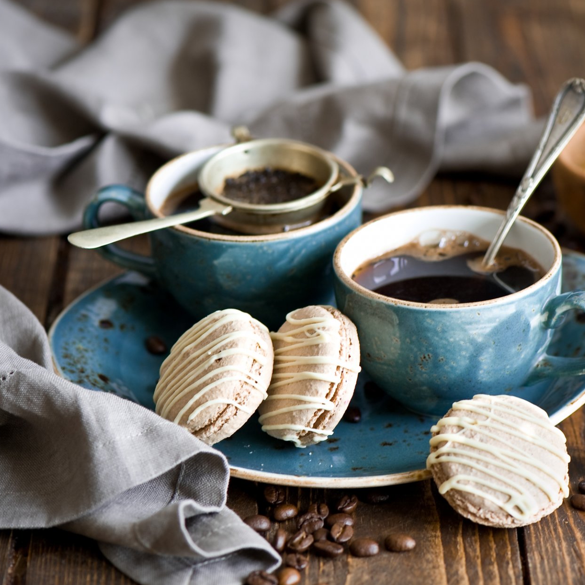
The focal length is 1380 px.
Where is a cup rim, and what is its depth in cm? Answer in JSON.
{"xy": [447, 305], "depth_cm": 47.7}
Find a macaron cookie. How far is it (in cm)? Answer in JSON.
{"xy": [310, 375], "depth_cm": 47.7}
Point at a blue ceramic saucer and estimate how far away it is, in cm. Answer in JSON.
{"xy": [351, 449], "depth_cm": 49.1}
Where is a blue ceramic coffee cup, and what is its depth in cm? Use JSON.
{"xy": [463, 330], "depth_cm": 47.9}
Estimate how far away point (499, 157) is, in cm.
67.7
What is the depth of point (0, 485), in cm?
47.1
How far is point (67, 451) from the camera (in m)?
0.467
